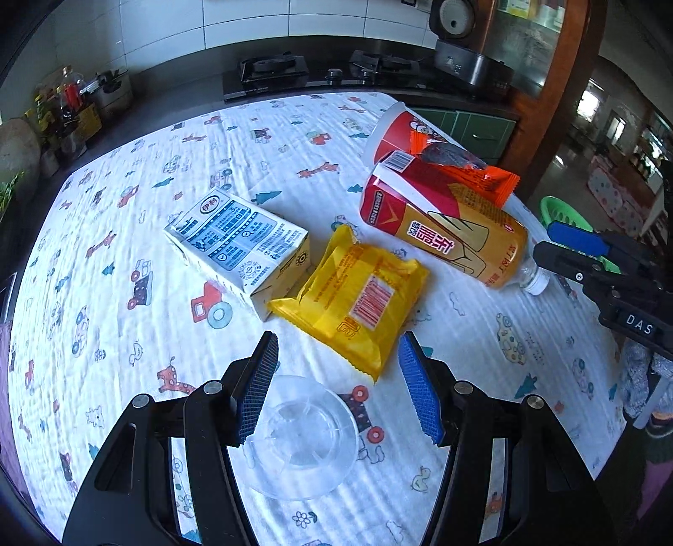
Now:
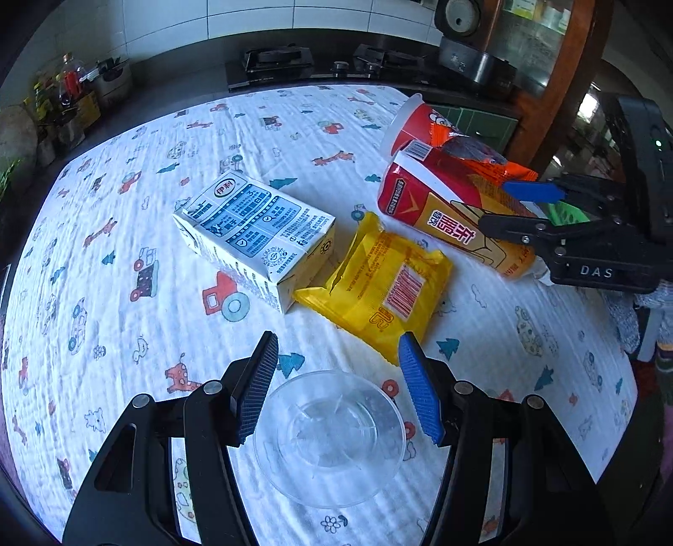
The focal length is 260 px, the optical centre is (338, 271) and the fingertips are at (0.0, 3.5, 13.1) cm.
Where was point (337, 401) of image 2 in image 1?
[308, 404]
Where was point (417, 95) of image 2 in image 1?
[398, 103]
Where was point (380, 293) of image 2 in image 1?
[347, 303]
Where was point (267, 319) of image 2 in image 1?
[248, 327]
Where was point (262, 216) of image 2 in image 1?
[241, 232]
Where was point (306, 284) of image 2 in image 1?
[283, 294]
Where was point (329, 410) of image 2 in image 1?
[301, 412]
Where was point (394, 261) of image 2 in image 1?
[362, 273]
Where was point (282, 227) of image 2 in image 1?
[258, 241]
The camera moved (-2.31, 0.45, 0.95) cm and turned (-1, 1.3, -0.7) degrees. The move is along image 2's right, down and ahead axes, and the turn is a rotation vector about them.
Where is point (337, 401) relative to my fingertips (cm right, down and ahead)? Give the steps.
Match in image 1: (308, 404)
Lens distortion: too large to triangulate
Depth by eye ≈ 14.5 cm
Right of the camera ≈ -0.1 cm
Down from the camera ≈ 8.0 cm
From the fingertips = (right, down, depth) - fingertips = (-0.1, 8.0, 14.5) - (0.0, 3.5, 13.1) = (-0.1, 4.5, 1.4) cm
Between the fingers? no
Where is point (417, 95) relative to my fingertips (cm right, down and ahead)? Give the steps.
Match in image 1: (398, 103)
Lens distortion: too large to triangulate
Depth by eye ≈ 23.1 cm
Right of the camera ≈ 8.7 cm
Down from the camera ≈ -19.6 cm
From the fingertips = (right, down, depth) - fingertips = (8.7, -19.6, 23.1) - (0.0, 3.5, 13.1) = (8.7, -23.1, 10.0) cm
Between the fingers? no
